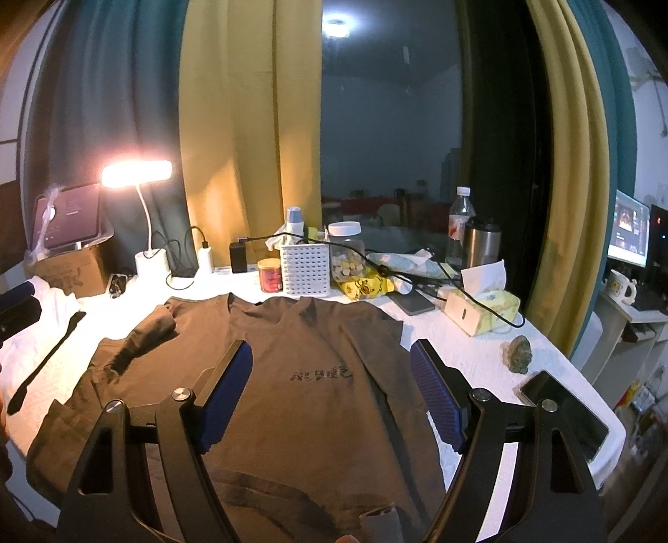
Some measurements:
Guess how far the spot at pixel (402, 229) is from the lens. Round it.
0.84 metres.

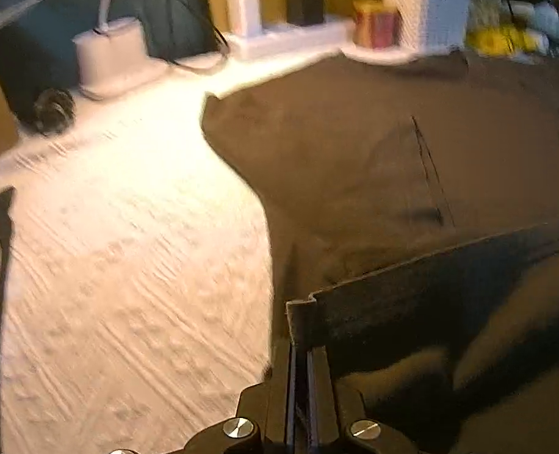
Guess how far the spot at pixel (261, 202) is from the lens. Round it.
0.23 metres.

